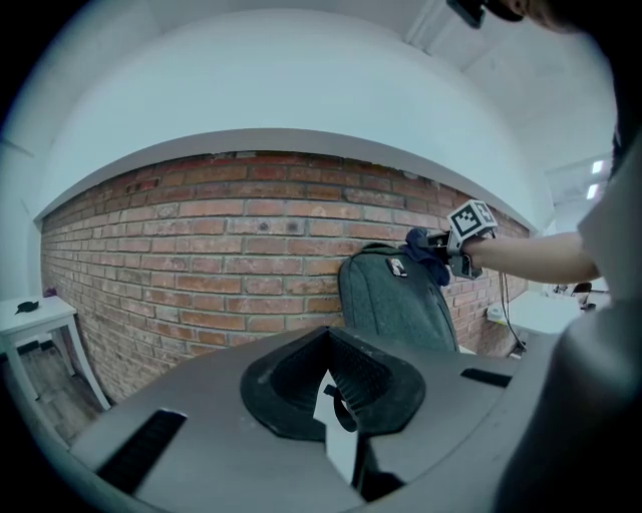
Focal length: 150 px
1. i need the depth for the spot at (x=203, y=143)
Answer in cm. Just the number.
29.8
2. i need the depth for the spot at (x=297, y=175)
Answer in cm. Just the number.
43.6
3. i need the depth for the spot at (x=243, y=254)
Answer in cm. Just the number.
40.8
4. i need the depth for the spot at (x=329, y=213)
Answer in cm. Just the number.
45.3
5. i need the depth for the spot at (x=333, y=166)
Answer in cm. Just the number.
45.6
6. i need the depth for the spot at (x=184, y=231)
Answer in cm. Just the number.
37.5
